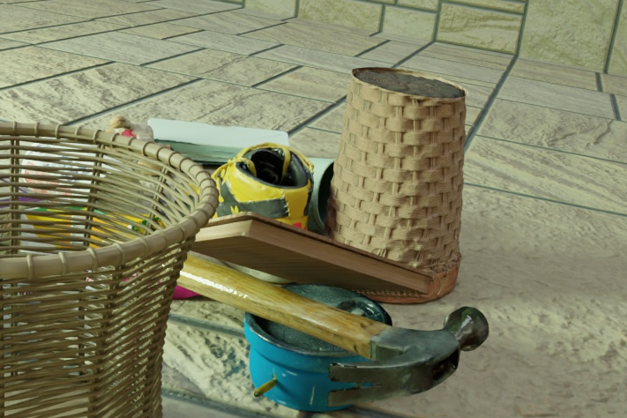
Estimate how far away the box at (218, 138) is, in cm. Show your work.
Edges: (152, 130), (289, 145)
Physical span ≈ 19.4 cm
Span in pixels = √((289 − 152)² + (145 − 130)²) = 138 px
Focal length ≈ 810 px
Distance from the camera = focal length × physical span / span in pixels = 810 × 19.4 / 138 = 113.9 cm
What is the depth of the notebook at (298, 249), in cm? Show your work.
Edges: (201, 227), (428, 291)
Physical span ≈ 20.0 cm
Span in pixels = √((428 − 201)² + (291 − 227)²) = 236 px
Distance from the camera = focal length × physical span / span in pixels = 810 × 20.0 / 236 = 68.6 cm
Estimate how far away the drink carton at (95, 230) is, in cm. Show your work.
Edges: (26, 224), (163, 224)
Physical span ≈ 13.2 cm
Span in pixels = 163 − 26 = 137 px
Distance from the camera = focal length × physical span / span in pixels = 810 × 13.2 / 137 = 78.0 cm
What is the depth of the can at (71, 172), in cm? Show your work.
Edges: (20, 178), (110, 178)
Physical span ≈ 9.9 cm
Span in pixels = 110 − 20 = 90 px
Distance from the camera = focal length × physical span / span in pixels = 810 × 9.9 / 90 = 89.1 cm
